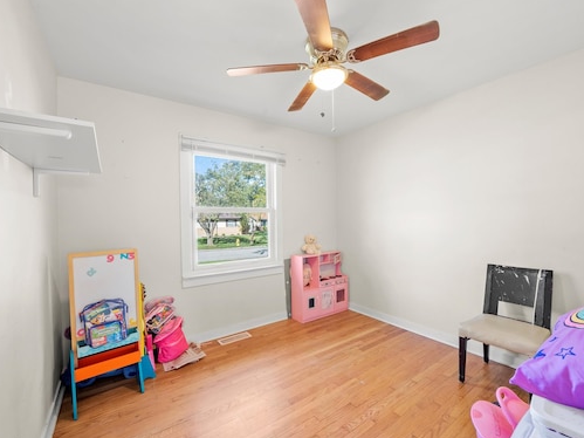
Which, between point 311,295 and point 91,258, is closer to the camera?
point 91,258

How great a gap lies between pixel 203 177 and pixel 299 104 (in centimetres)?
137

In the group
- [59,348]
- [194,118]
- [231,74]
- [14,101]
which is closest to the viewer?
[14,101]

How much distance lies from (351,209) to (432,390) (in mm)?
2296

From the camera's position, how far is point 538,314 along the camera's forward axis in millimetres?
1915

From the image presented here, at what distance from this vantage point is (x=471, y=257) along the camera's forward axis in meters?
2.46

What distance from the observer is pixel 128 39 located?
1.85 metres

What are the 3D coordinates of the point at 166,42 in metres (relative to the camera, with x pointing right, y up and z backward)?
(-0.84, 1.19, -1.88)

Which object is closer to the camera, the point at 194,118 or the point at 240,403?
the point at 240,403

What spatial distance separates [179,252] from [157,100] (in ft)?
4.92

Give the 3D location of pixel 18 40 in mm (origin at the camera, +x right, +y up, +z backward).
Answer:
(-1290, 843, -1353)

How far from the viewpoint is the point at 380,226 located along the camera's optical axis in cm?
331

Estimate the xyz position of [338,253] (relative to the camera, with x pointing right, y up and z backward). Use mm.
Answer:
(687, -498, -3814)

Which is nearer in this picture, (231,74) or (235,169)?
(231,74)

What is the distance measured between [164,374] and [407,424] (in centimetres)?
190

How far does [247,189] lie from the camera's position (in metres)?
3.29

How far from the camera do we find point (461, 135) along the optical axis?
2.52m

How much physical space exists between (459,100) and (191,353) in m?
3.47

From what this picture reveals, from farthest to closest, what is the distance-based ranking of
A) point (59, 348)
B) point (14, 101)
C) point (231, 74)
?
point (59, 348), point (231, 74), point (14, 101)

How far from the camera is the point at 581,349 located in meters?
0.59

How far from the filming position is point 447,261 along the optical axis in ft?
8.65

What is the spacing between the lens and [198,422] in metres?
1.72

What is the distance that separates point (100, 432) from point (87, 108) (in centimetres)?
242
